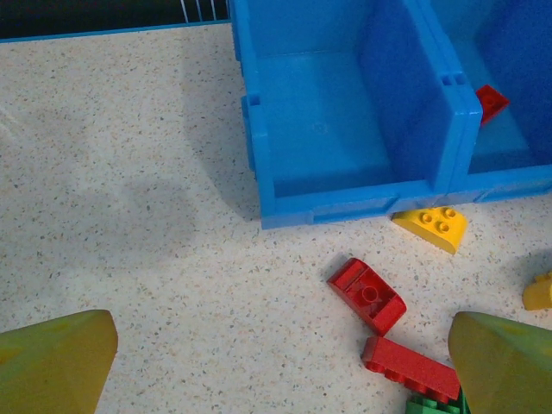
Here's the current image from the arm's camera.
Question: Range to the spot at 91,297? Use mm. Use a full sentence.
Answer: From the viewpoint of this photo, the spot at 91,297 is 288mm away.

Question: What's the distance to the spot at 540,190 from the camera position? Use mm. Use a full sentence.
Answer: The spot at 540,190 lies at roughly 303mm from the camera.

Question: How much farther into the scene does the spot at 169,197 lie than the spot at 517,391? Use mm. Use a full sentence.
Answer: The spot at 169,197 is more remote from the camera than the spot at 517,391 by 259mm.

